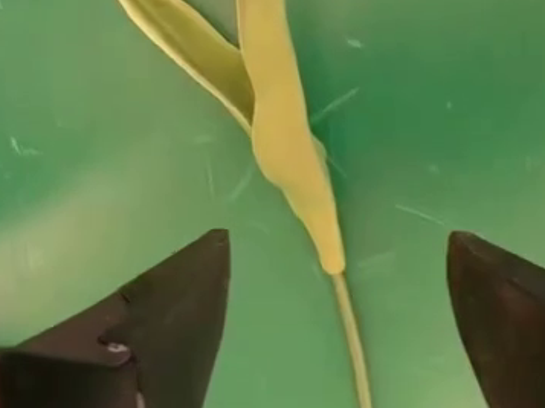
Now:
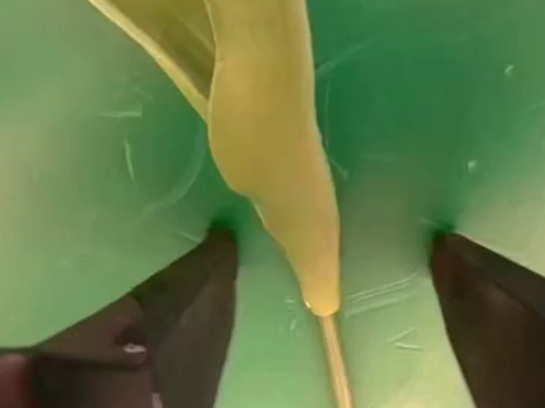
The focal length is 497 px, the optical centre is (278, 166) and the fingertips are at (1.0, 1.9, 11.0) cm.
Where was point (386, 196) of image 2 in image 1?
[378, 189]
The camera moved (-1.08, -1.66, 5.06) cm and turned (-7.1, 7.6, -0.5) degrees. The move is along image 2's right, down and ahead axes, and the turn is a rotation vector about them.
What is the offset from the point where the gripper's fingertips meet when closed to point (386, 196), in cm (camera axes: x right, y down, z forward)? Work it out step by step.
Match in image 1: (378, 189)
Lens distortion: small
Without the rotation = (378, 189) rotated by (7.1, -7.6, 0.5) degrees = (311, 128)
Parallax in x = 311 - 386 = -75 px
Pixels from centre = 311 - 278 = 33 px
Depth = (focal length * move right - pixels from centre * move ahead) / parallax = (497 * (-1.08) - 33 * 5.06) / (-75) = (-536.76 - 166.98) / (-75) = -703.74 / (-75) = 9.4 cm
Right of the camera = (x - centre x) * depth / focal length = (386 - 278) * 9.4 / 497 = 2.0 cm
Down from the camera = (y - centre y) * depth / focal length = (196 - 166) * 9.4 / 497 = 0.6 cm
From the fingertips = (right, down, depth) - fingertips = (2.0, 0.6, 9.4) - (1.0, 1.9, 11.0) = (1.0, -1.3, -1.6) cm
Between the fingers? maybe
